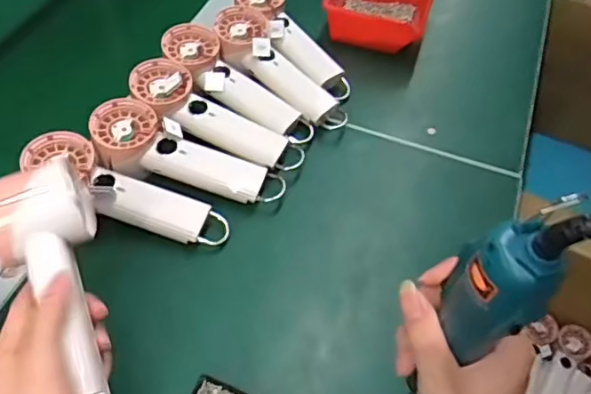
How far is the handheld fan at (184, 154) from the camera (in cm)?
54.8
